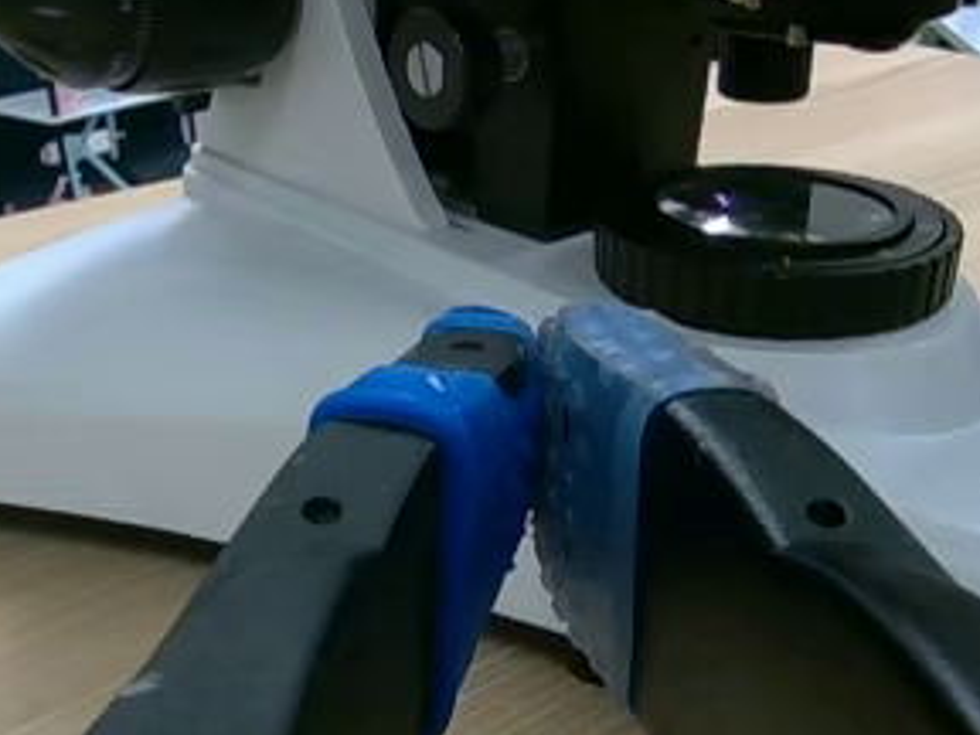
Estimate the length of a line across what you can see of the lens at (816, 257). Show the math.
Physical size ≈ 6.1 cm
Edge pixels: (596, 233), (954, 272)
Size in pixels = √((954 - 596)² + (272 - 233)²) = 360 px
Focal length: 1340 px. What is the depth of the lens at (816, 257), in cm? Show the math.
Distance from the camera = focal length · physical size / size in pixels = 1340 · 6.1 / 360 = 22.7 cm
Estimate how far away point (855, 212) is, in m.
0.24
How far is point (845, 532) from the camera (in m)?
0.09
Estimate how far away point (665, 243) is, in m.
0.23
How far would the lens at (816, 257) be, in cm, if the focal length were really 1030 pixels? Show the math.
Distance from the camera = focal length · physical size / size in pixels = 1030 · 6.1 / 360 = 17.5 cm
